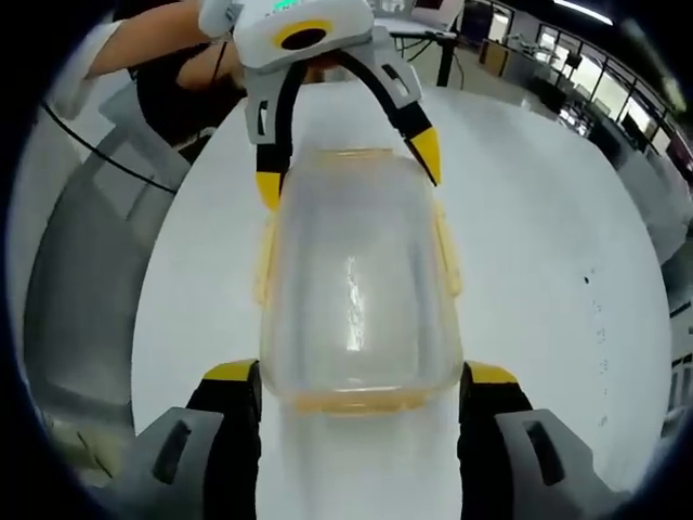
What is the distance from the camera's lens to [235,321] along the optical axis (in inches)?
7.34

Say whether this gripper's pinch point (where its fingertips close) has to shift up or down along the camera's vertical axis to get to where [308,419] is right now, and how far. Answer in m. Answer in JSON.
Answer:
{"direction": "down", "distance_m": 0.070}

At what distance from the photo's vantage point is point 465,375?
0.091 m

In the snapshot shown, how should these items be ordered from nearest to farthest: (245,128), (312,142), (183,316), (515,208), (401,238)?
(401,238) → (183,316) → (515,208) → (312,142) → (245,128)

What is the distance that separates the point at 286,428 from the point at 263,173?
20.3cm

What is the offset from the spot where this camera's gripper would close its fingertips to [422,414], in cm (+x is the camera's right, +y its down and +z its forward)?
(4.3, 6.6, 2.2)

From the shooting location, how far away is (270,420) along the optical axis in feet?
0.488

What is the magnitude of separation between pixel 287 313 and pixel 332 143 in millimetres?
259

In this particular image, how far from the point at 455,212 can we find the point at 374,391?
0.205 meters

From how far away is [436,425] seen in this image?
0.145m

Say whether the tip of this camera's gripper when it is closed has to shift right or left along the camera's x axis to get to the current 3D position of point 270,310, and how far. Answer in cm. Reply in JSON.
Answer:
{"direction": "left", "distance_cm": 5.9}

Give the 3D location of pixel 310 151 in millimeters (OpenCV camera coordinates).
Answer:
(-61, -154, 283)

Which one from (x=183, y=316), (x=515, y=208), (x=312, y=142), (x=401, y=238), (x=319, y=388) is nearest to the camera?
(x=319, y=388)

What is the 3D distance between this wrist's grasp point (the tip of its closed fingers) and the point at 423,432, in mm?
94

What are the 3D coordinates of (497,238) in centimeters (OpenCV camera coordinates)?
(15.7, -2.7, 21.7)

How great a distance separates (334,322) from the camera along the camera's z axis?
114mm

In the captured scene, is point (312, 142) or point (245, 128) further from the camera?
point (245, 128)

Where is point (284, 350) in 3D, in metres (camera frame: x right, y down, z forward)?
(-0.036, 0.045, 0.109)

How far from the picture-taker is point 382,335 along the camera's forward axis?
0.358 ft

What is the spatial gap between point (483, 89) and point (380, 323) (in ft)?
10.324

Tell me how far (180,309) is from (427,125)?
0.282m

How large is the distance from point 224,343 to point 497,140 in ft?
1.607

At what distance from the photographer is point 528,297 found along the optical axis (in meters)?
0.187

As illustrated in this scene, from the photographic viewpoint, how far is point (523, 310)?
7.15 inches

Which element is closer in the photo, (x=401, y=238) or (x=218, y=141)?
(x=401, y=238)

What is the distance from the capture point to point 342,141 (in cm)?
29.1

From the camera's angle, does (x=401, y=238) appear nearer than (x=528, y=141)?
Yes
